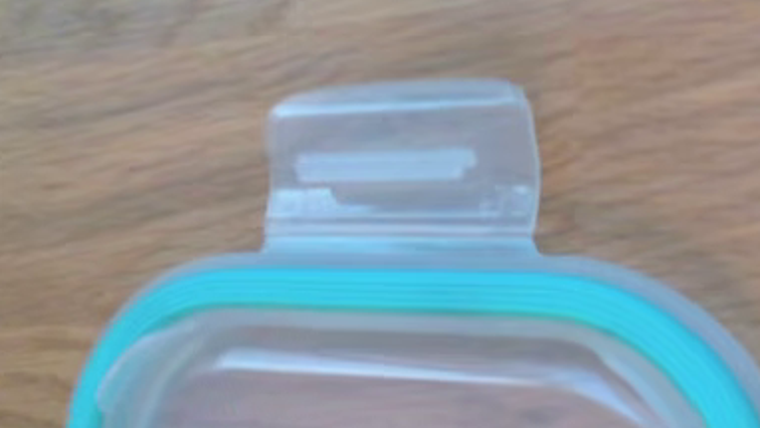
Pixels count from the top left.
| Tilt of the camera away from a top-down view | 31° |
